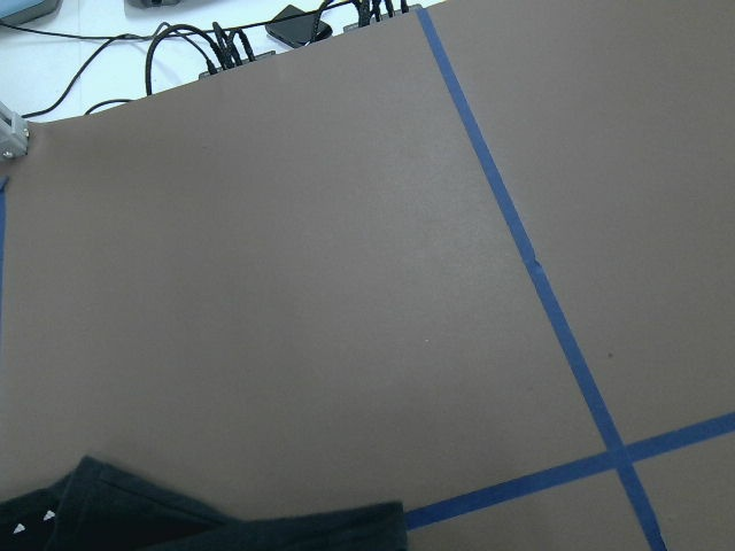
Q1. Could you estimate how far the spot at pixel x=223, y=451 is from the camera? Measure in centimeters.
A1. 34.4 cm.

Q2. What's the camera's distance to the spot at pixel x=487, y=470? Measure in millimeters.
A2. It's 317 mm away.

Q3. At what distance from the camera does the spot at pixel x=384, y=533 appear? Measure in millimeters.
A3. Its depth is about 310 mm.

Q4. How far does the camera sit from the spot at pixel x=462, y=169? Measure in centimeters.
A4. 40.7 cm.

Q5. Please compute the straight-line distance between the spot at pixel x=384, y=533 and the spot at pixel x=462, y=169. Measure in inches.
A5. Close to 10.2 in.

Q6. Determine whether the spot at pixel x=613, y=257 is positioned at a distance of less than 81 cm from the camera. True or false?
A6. true

